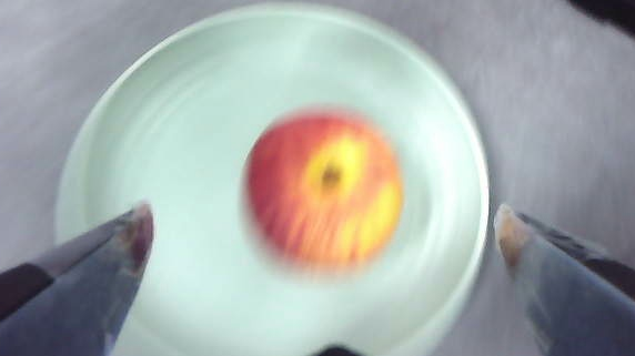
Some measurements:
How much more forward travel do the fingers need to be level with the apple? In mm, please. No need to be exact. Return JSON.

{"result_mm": 59}

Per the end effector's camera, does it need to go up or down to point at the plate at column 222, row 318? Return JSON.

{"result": "down"}

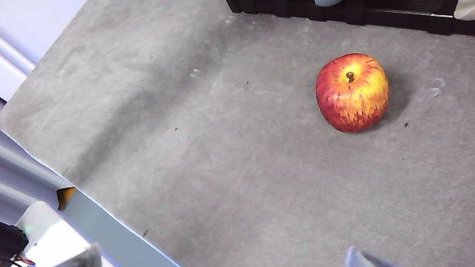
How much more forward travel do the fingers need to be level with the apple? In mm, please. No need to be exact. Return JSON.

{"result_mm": 248}

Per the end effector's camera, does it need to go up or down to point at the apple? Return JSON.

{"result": "up"}

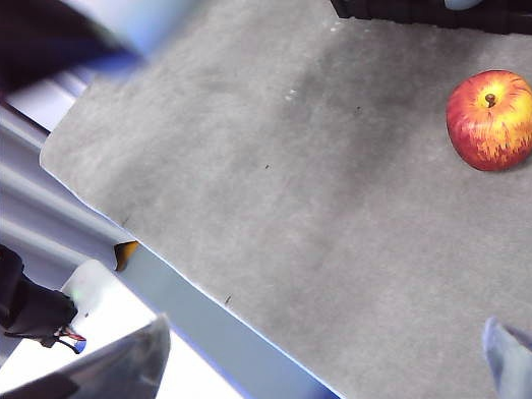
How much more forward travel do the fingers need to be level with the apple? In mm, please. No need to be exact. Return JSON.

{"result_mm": 246}

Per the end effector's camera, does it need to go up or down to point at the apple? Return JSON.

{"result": "up"}

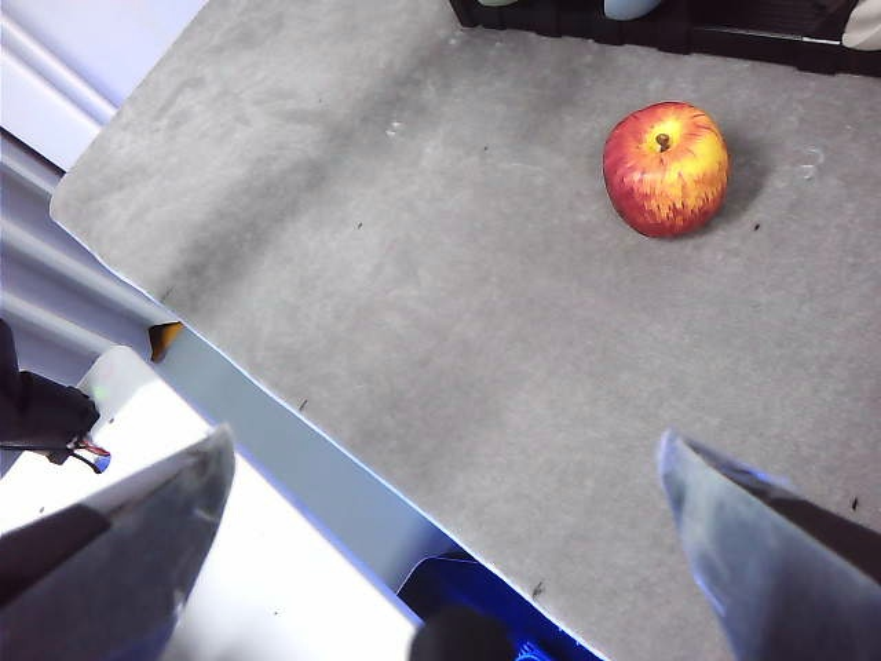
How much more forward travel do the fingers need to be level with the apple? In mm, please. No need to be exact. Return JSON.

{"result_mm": 249}

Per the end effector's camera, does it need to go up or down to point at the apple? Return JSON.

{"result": "up"}

